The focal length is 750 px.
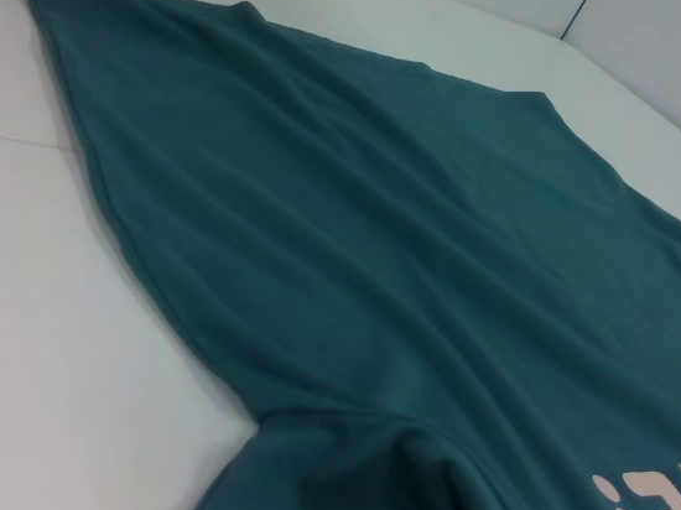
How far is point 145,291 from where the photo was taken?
285 mm

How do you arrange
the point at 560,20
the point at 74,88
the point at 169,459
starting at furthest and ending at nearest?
the point at 560,20 > the point at 74,88 > the point at 169,459

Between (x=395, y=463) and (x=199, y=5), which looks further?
(x=199, y=5)

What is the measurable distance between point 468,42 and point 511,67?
0.06 m

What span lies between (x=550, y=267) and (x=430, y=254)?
9.6 cm

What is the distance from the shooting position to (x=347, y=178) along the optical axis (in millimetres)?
441

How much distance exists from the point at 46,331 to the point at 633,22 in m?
1.04

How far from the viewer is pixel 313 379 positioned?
274mm

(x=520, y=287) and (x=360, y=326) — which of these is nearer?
(x=360, y=326)

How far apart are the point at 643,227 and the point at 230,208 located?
37.4cm

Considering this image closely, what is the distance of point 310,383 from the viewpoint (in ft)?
0.90

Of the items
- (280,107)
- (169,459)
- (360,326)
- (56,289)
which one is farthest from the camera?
(280,107)

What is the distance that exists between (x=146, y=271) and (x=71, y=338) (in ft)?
0.17

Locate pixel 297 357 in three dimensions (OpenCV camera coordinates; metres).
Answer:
(-0.016, 0.039, 0.284)

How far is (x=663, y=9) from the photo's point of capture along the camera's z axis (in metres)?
1.05

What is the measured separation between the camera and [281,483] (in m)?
0.24

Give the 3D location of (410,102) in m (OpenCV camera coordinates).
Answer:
(0.056, -0.122, 0.607)

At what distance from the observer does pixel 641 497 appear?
1.011ft

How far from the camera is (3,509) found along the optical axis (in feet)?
0.64

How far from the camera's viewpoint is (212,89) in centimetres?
46.2

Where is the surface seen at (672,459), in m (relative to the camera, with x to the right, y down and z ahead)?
(0.150, 0.092, 0.345)

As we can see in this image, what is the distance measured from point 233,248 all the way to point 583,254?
268 mm

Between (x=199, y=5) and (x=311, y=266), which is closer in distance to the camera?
(x=311, y=266)
